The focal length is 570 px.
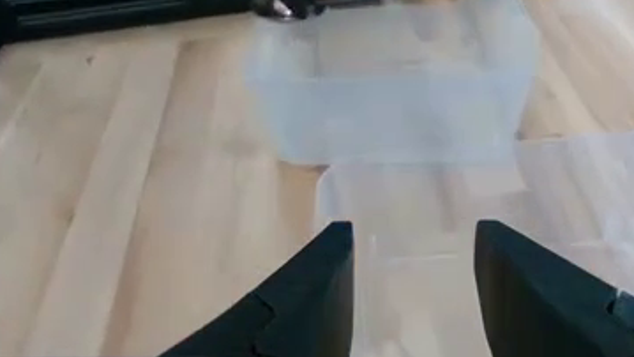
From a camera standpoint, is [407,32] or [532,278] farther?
[407,32]

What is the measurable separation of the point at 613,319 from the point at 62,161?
1.570 ft

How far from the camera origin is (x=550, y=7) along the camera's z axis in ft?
1.842

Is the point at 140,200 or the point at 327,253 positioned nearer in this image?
the point at 327,253

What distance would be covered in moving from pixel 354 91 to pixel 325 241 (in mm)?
307

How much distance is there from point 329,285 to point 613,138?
406mm

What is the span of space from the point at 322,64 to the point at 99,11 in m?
0.271

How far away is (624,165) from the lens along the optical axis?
15.47 inches

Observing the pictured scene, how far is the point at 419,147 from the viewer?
0.431 meters

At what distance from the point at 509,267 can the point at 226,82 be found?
1.547 ft

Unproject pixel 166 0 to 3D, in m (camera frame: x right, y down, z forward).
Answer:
(-0.162, -0.193, 0.626)

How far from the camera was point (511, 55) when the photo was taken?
466mm

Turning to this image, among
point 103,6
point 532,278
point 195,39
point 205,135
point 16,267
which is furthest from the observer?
point 103,6

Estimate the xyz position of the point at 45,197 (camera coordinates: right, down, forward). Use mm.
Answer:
(-204, 13, 452)

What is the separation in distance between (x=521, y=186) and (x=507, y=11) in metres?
0.156

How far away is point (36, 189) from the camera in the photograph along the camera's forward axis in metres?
0.458

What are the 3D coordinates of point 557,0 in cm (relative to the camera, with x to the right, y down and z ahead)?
(25.1, -18.6, 56.8)

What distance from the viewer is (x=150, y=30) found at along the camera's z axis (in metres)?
0.621

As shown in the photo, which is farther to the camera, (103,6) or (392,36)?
(103,6)

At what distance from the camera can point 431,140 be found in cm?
42.6

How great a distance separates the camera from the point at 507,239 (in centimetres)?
9.5

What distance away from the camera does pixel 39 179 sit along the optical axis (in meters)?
0.467

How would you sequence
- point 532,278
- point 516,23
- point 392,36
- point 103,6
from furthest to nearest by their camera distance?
point 103,6 > point 392,36 > point 516,23 > point 532,278
